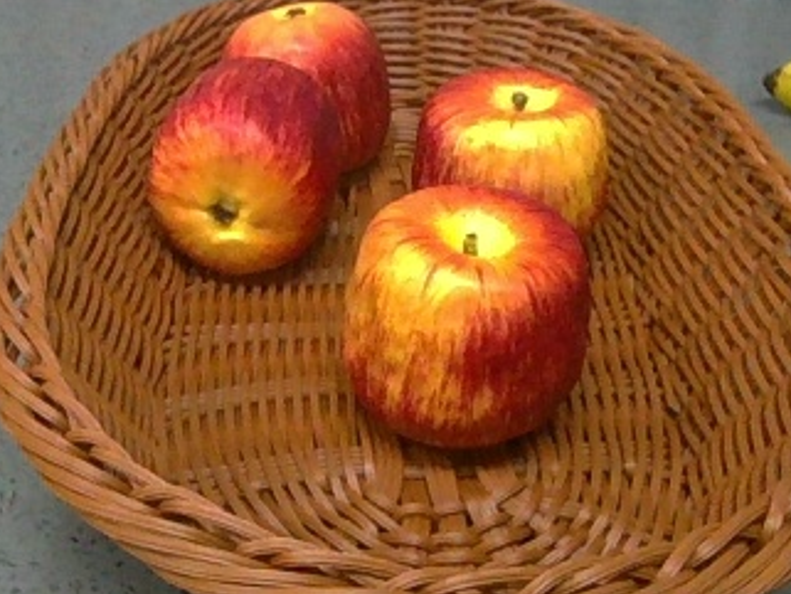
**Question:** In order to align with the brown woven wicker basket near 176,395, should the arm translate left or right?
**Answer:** Going by the photo, left.

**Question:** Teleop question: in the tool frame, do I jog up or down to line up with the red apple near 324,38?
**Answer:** It's down.

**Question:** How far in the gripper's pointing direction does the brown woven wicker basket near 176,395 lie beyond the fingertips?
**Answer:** Approx. 14.6 cm.

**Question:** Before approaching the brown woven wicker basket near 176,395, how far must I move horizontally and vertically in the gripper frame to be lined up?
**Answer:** Shift 4.5 cm left and 13.8 cm down.

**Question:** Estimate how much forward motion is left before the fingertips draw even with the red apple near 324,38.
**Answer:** About 27.5 cm, forward only.

